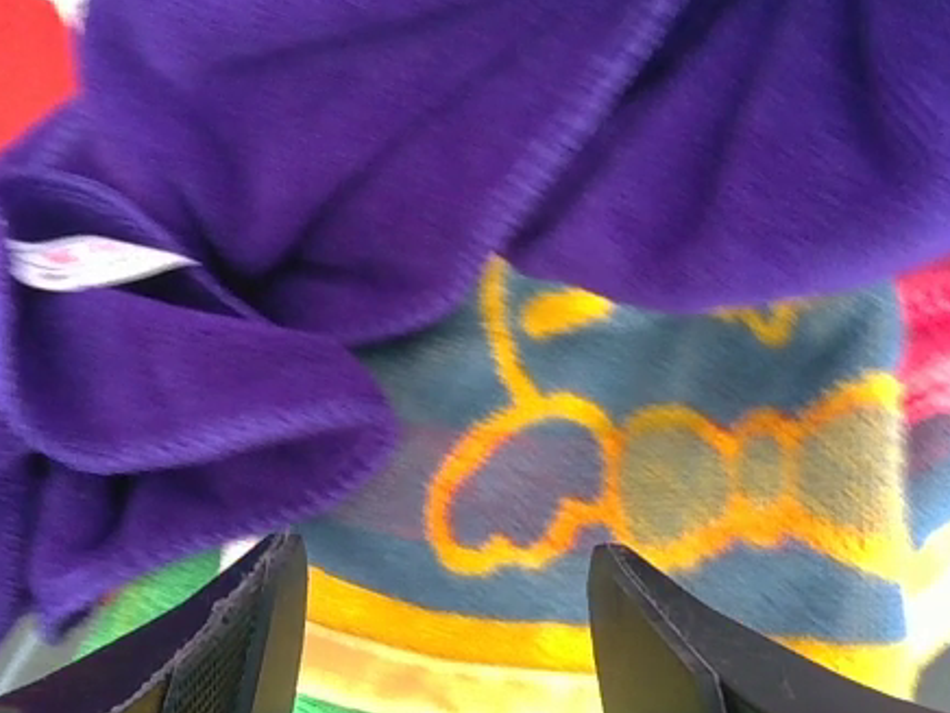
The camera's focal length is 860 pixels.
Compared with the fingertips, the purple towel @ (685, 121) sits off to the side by 4.0 cm right.
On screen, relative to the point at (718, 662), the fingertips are higher.
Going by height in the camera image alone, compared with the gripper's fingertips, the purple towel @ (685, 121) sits higher.
